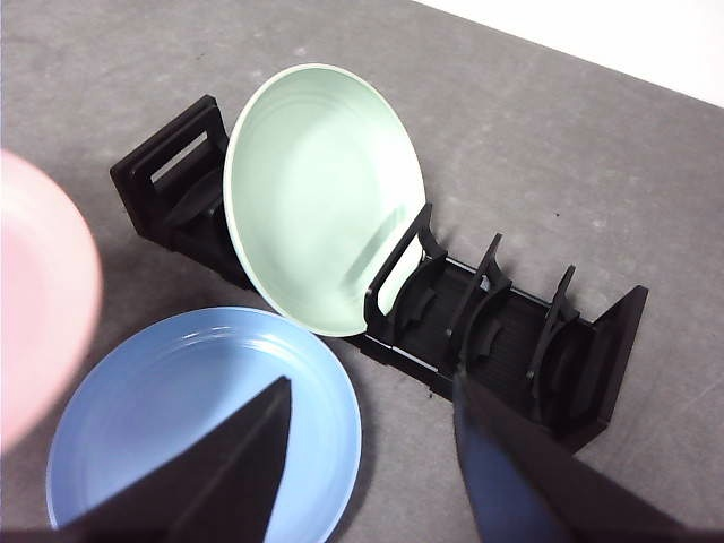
Suppose the blue plate at [174, 379] gets bumped rightward in the photo. Does that move it toward the centre?
=> yes
If I pad the canvas so the pink plate at [51, 265] ends up centred, which side needs the extra padding, right or left?
=> left
